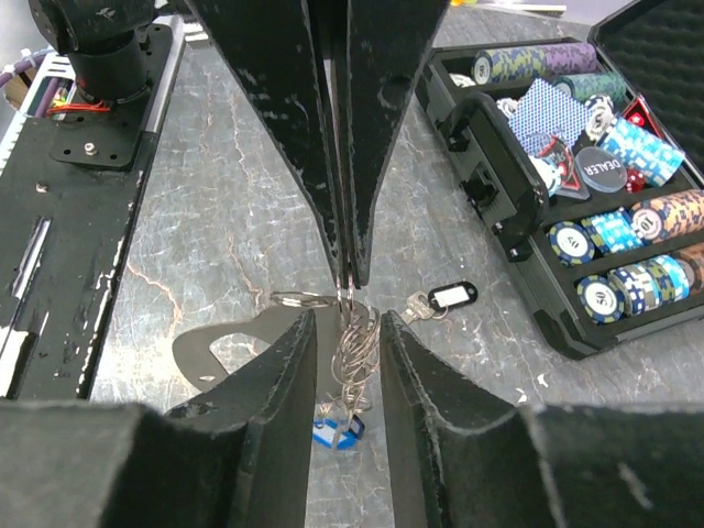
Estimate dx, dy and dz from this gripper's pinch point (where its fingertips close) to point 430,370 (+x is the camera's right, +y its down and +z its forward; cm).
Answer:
(1.7, 0.4, -5.4)

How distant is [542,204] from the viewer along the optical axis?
357 mm

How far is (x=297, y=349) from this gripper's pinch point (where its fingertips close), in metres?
0.043

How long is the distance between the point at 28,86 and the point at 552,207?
51.1cm

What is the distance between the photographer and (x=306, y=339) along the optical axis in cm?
11.7

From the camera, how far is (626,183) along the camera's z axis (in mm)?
434

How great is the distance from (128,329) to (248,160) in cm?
19.0

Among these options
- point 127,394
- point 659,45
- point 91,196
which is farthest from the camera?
point 659,45

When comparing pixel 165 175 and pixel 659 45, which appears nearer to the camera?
pixel 165 175

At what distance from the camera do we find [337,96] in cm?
11.3

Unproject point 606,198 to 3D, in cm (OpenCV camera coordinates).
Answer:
(22.8, -5.9, 42.3)

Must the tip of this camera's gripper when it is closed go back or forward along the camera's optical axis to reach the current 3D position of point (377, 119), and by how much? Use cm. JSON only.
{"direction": "back", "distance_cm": 3.4}

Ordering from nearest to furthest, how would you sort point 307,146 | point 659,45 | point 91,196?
point 307,146 → point 91,196 → point 659,45

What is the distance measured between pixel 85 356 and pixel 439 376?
1.112 feet

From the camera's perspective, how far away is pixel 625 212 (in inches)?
16.50

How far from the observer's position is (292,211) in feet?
1.429

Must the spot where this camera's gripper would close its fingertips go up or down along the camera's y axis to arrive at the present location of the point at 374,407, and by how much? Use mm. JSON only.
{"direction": "down", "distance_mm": 92}

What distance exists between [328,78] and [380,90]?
13 mm

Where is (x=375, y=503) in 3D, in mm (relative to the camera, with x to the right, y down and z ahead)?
(17, 168, 331)

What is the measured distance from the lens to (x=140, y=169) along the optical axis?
43.3cm

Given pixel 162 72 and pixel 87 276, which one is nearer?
pixel 87 276

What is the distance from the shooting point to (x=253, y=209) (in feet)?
1.416

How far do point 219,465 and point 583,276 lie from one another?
0.387 m

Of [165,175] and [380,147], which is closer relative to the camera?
[380,147]

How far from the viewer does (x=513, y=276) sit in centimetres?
41.3

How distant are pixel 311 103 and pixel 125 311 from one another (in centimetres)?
32.0

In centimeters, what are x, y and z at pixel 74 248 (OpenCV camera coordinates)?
(-22.7, -1.3, 38.8)
